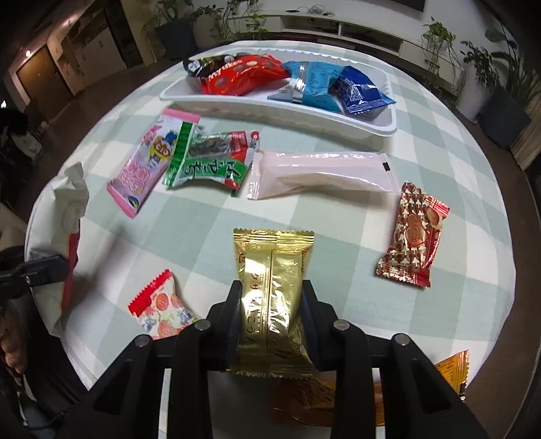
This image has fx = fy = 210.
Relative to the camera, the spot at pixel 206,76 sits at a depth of 19.5 cm.
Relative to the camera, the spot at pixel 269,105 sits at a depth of 16.1 cm.
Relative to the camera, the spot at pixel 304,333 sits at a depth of 8.6 cm.
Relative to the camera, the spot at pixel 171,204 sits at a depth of 15.3 cm.
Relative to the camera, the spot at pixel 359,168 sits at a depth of 13.3 cm.
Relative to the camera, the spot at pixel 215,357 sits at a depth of 6.4 cm.
